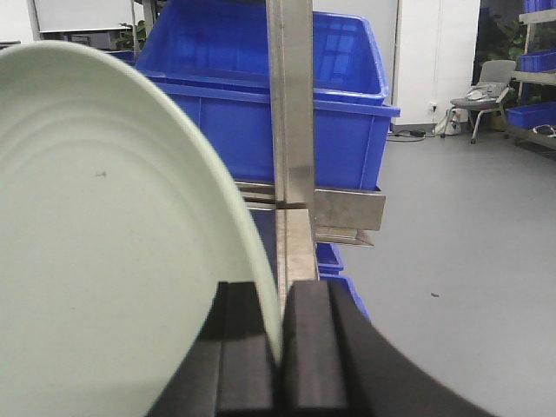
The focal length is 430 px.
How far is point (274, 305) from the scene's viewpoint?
0.099 meters

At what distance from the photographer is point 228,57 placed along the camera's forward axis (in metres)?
0.967

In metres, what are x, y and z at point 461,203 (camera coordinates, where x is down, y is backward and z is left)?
(0.055, -2.542, -1.084)

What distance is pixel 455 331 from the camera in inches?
57.05

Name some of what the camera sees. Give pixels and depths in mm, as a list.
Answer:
- green plate (114,244): 162 mm
- steel post (291,130): 636 mm

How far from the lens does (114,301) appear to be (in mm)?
163

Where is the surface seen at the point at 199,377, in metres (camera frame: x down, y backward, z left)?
(0.033, -0.078, 0.014)

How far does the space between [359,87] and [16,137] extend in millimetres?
783

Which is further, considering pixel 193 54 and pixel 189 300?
pixel 193 54

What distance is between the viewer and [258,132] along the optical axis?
71.2 centimetres

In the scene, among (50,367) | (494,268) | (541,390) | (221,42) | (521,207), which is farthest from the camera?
(521,207)

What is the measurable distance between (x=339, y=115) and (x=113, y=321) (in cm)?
58.4

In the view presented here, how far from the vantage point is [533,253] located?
1906 millimetres

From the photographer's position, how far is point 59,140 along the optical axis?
0.167 meters

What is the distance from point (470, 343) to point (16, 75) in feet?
4.968

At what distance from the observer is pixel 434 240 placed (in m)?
2.116

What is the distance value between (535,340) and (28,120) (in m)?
1.585

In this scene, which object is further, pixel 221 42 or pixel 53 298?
pixel 221 42
